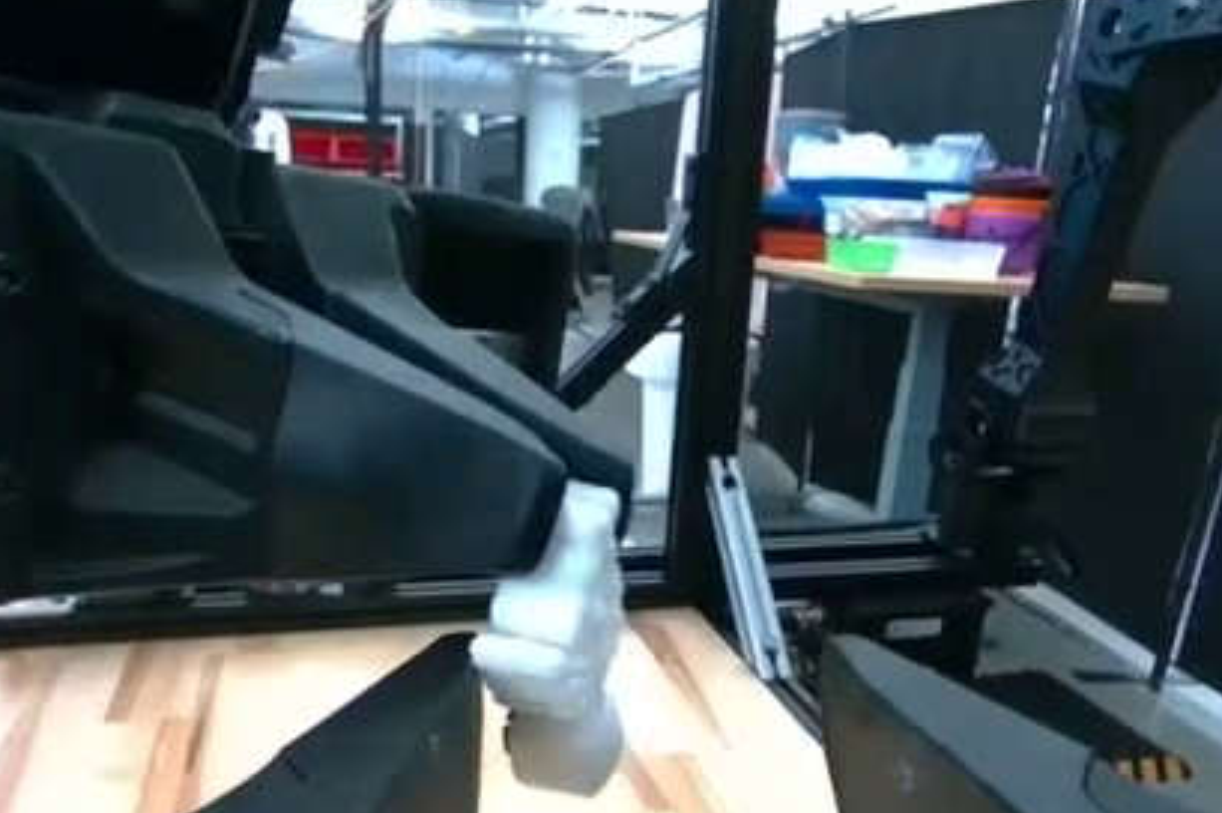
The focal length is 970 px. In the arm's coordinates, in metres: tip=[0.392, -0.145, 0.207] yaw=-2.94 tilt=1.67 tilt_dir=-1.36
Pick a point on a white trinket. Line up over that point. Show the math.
White trinket: pixel (560, 665)
Spot straight below the gripper: below the picture
Error right in the picture: about -0.011 m
Error up in the picture: about -0.011 m (measured in the arm's xy plane; from this camera angle, the point appears above the landing spot)
Picture right, in the arm's axes = (cos(yaw), sin(yaw)) = (cos(-2.94), sin(-2.94)) = (-0.980, -0.200)
Picture up, in the arm's axes = (-sin(yaw), cos(yaw)) = (0.200, -0.980)
Move = error right * picture right + error up * picture up = -0.011 * (-0.980, -0.200) + (-0.011) * (0.200, -0.980) = (0.009, 0.013) m
Goal = tip + move = (0.392, -0.145) + (0.009, 0.013) = (0.401, -0.132) m
Length of the move = sqrt(0.009^2 + 0.013^2) = 0.016 m
Lined up to begin with (within 0.02 m)? 0.016 < 0.02, so yes
